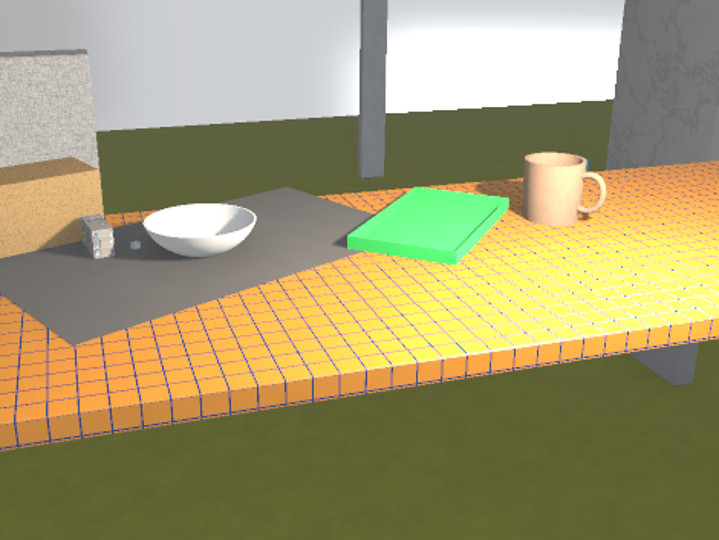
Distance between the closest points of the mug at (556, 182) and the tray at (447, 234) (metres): 0.025 m
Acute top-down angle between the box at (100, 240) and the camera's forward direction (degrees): 29 deg
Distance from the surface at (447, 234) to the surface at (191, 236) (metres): 0.362 m
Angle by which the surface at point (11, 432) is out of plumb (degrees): 1 deg
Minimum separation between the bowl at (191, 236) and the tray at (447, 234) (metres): 0.125 m
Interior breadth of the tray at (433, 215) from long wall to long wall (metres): 0.150 m
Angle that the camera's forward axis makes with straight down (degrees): 69 deg
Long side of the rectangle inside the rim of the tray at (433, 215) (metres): 0.268 m
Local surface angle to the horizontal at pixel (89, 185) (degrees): 90 deg
